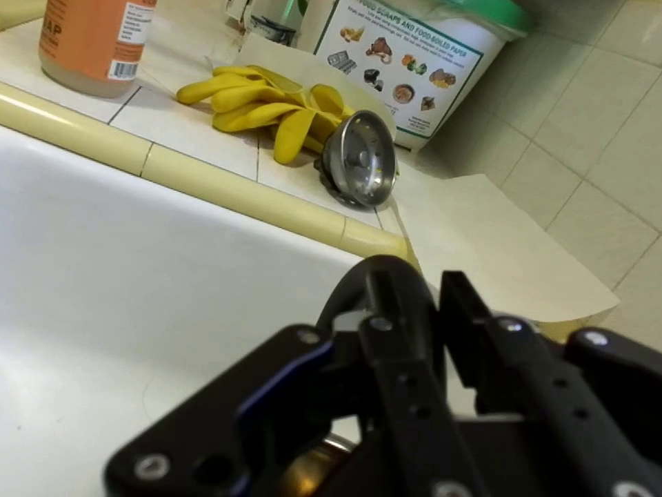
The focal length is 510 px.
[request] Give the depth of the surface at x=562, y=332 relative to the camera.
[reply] 402 mm
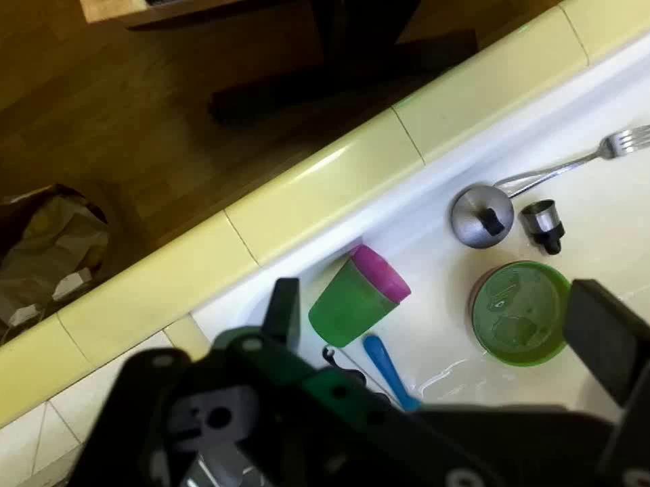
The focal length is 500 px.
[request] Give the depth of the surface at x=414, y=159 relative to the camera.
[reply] 392 mm
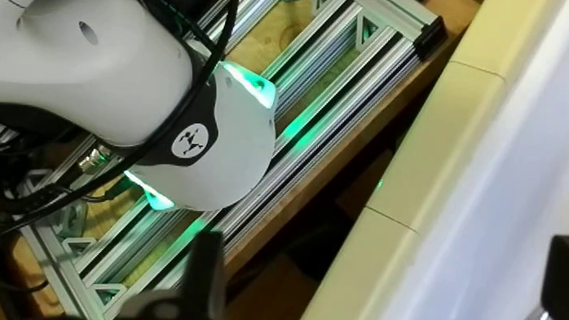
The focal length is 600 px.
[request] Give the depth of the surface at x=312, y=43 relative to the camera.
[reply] 628 mm
